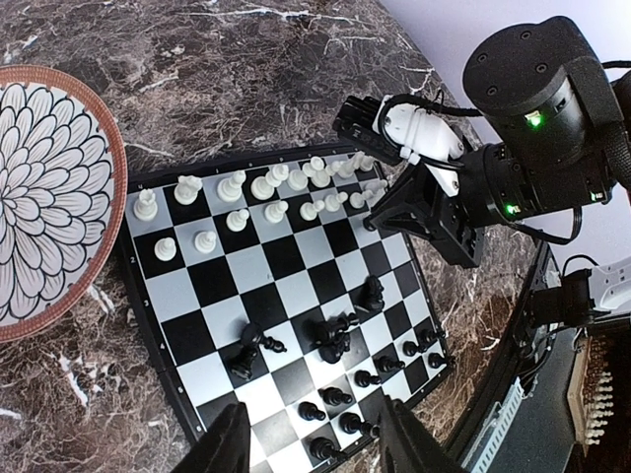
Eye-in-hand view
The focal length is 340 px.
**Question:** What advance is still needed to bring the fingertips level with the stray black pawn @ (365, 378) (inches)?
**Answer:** 5.5 in

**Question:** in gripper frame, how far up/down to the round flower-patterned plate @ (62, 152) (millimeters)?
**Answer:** up 63 mm

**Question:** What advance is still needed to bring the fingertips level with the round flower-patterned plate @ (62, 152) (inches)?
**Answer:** 6.0 in

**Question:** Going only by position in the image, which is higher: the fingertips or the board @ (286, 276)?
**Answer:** the board @ (286, 276)

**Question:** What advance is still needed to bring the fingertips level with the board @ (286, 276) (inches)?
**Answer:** 6.8 in

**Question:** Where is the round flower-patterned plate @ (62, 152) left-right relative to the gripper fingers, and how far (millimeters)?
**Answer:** left 191 mm

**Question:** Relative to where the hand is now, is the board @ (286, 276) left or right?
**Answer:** left

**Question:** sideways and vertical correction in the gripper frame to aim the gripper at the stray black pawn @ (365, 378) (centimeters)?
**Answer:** right 4.7 cm / down 13.7 cm

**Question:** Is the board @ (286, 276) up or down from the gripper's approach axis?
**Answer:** down

